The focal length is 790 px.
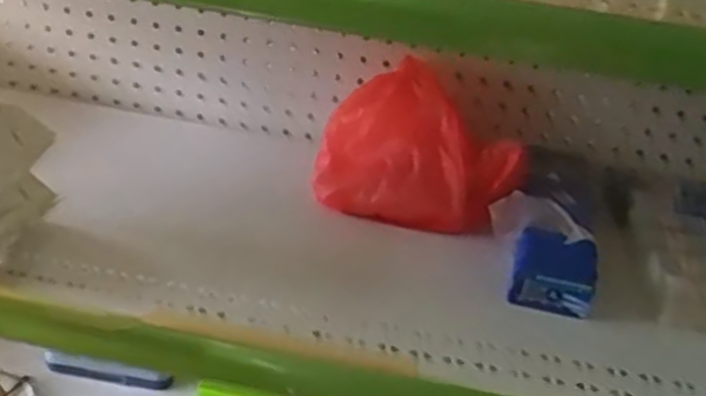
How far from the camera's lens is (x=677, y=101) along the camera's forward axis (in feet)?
2.656

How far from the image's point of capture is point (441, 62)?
0.836 meters

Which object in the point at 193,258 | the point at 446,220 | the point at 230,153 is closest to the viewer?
the point at 193,258

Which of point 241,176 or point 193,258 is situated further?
point 241,176

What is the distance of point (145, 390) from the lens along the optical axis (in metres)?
0.930

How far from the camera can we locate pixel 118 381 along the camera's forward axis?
93.4cm

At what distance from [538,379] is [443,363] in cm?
7.1

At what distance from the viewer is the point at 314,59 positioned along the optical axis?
881 mm

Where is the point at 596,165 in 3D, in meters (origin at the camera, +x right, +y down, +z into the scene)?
(0.257, -0.034, 0.850)

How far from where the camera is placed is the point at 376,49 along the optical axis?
32.71 inches

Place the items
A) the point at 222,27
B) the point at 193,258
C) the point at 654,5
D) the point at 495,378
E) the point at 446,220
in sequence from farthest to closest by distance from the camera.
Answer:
the point at 222,27
the point at 446,220
the point at 193,258
the point at 495,378
the point at 654,5

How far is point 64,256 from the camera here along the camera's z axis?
65.0cm

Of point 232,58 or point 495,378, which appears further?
point 232,58

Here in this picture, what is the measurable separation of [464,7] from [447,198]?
356 millimetres

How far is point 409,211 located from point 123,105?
377mm

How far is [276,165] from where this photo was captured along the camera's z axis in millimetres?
915

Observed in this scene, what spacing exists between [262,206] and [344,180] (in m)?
0.166

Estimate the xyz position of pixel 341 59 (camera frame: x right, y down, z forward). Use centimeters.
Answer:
(-1.3, -15.0, 86.3)

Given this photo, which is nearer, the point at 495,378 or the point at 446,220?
the point at 495,378

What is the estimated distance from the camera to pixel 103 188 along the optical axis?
0.947m

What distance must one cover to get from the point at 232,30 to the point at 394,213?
0.856 ft

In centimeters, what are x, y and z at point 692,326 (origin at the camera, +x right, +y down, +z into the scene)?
(28.8, 10.9, 68.5)

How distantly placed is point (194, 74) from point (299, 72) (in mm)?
118
